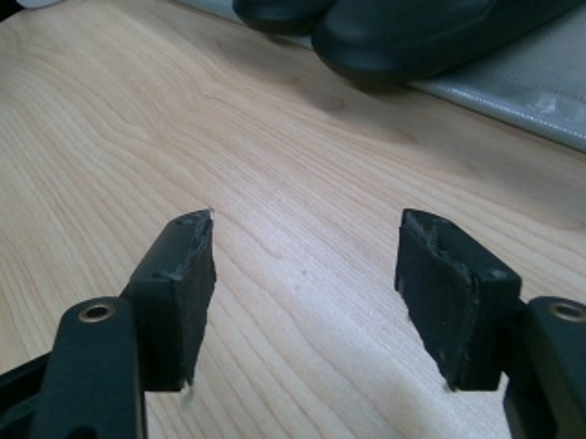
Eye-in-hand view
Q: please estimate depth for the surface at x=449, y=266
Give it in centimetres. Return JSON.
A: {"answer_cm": 7.8}
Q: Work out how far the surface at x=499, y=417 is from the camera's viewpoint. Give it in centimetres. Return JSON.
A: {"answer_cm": 13.7}
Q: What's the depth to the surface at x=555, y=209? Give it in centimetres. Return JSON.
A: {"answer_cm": 17.6}
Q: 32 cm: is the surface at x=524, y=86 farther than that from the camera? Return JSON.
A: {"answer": false}
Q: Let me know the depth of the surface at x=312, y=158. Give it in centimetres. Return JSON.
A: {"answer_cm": 22.0}
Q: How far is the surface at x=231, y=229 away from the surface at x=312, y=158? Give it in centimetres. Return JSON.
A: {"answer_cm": 6.0}
